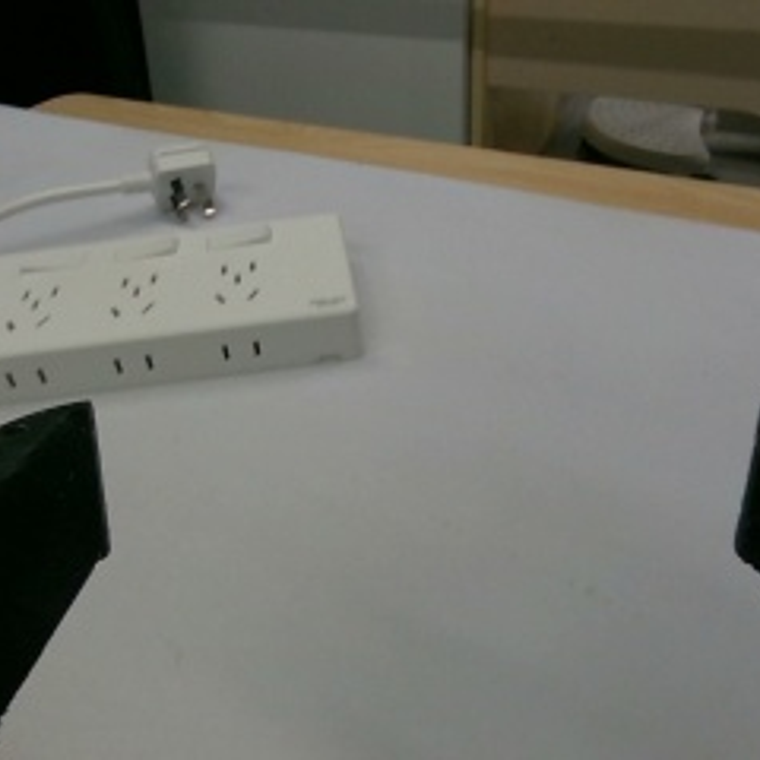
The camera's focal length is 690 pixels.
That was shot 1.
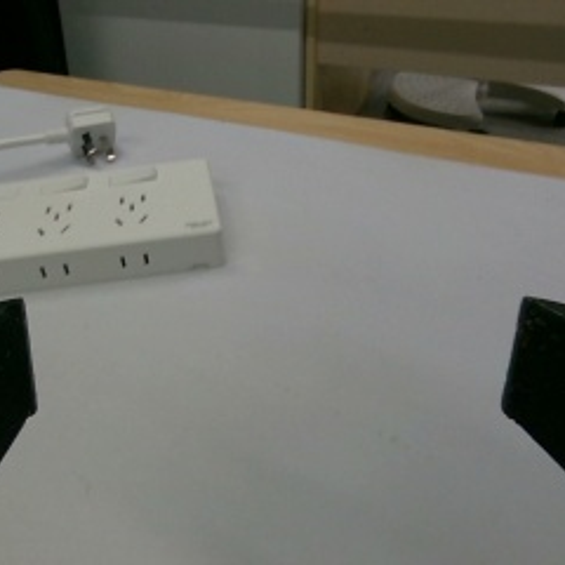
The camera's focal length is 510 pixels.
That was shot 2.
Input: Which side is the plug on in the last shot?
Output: Left
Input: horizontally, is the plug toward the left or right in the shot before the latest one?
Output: Left
